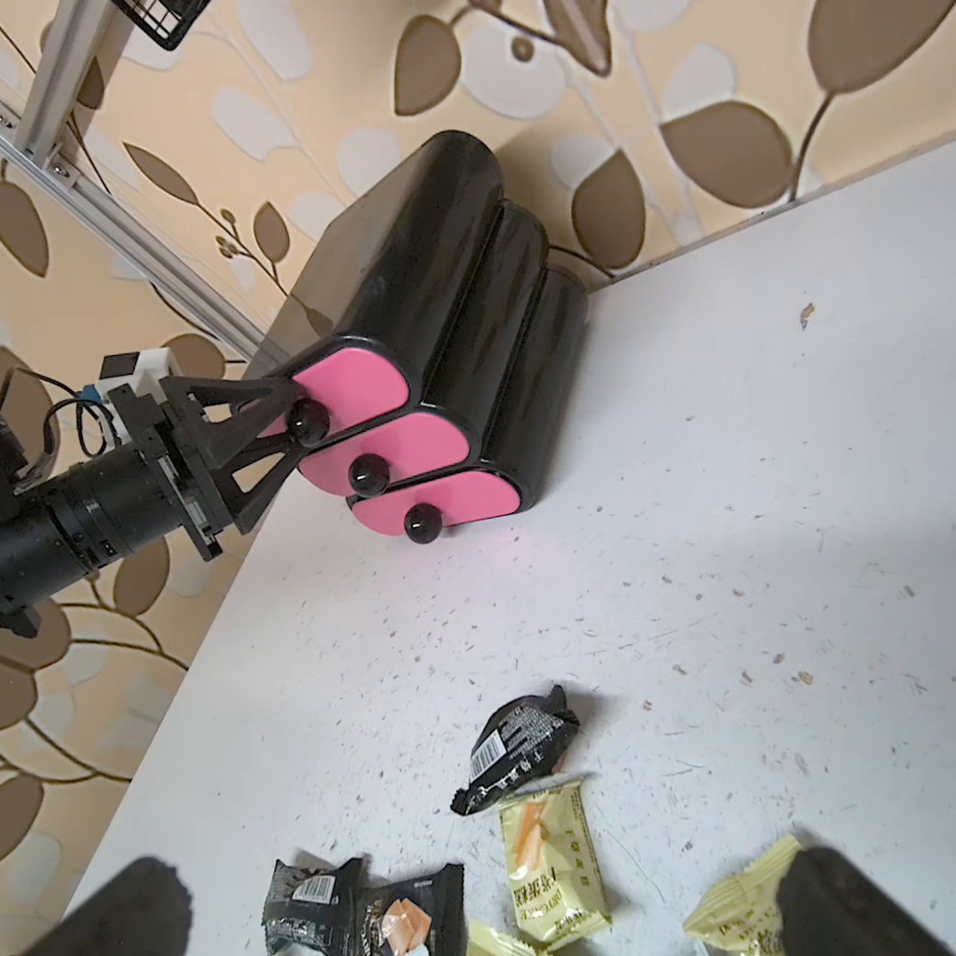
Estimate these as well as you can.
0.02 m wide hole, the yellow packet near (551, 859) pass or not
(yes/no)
no
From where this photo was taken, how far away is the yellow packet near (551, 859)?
Close to 298 mm.
